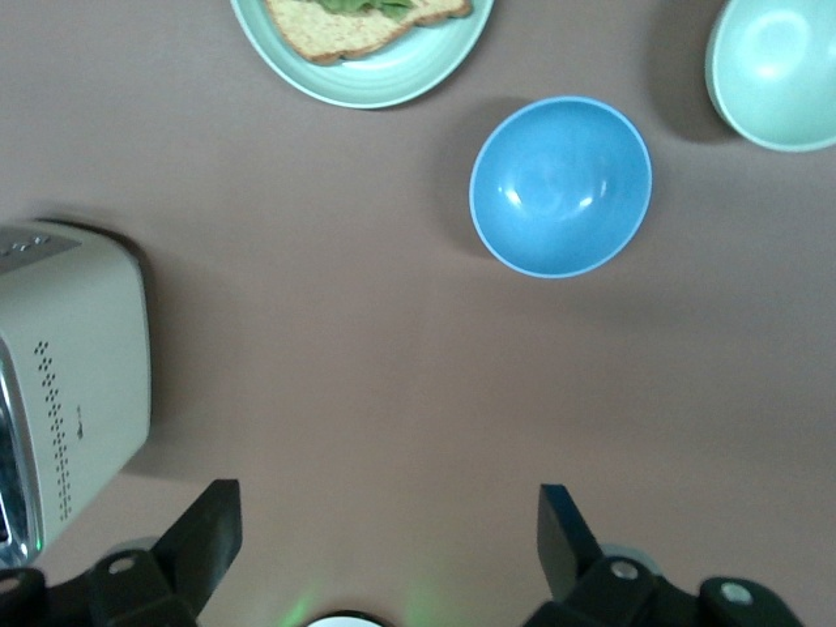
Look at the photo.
If an object at the centre and the toaster were listed from left to right, would the toaster be listed before or after the centre object?
before
In the camera image, which side of the toaster, left or right, is the one nearer the gripper?
right
